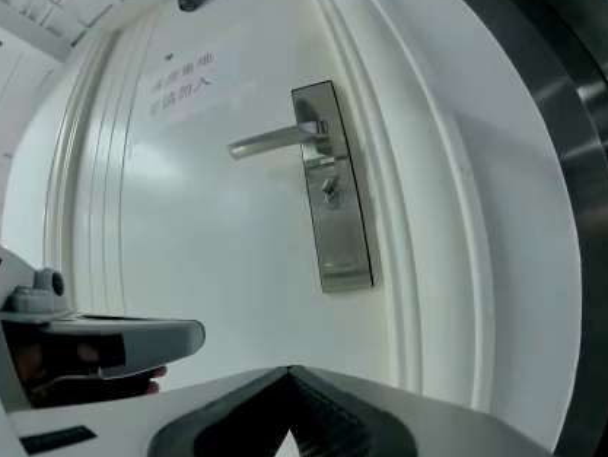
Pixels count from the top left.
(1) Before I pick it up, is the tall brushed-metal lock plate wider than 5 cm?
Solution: Yes
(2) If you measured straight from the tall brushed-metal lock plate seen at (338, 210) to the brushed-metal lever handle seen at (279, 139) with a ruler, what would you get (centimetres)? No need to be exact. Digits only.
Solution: 12
